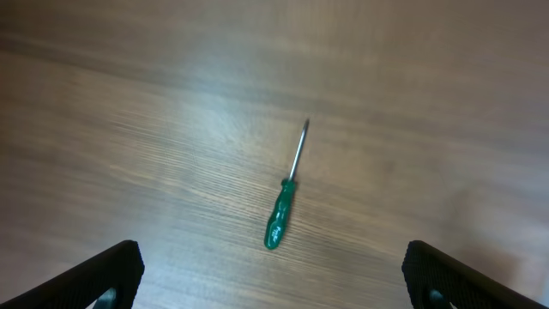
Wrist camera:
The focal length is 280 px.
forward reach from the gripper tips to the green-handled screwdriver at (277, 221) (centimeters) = 14.9
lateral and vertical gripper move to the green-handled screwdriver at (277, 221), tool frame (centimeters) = 0.2 right; 10.9 down
